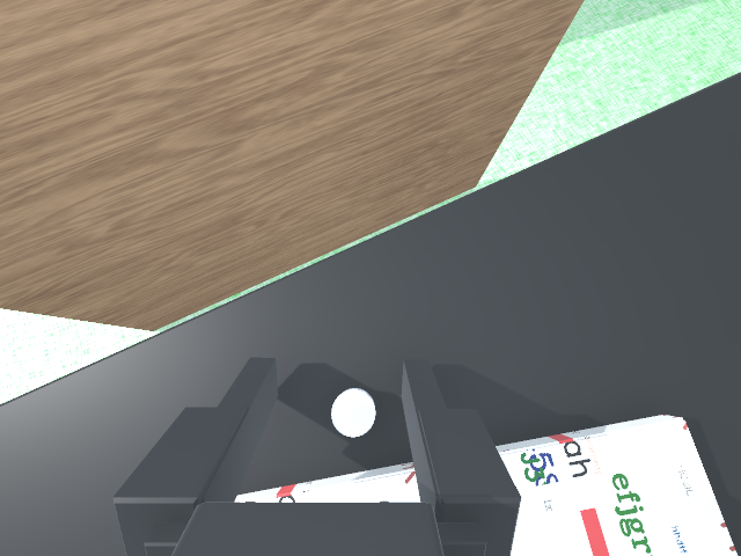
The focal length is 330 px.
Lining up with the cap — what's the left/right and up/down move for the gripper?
0.7 centimetres right and 1.3 centimetres down
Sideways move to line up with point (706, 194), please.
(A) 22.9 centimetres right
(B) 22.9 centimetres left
A
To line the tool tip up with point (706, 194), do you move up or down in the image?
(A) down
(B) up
B
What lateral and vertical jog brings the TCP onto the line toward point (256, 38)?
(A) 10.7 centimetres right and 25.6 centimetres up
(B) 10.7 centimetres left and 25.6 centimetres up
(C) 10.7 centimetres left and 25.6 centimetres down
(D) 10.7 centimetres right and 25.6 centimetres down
B
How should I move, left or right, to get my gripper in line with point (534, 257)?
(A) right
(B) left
A
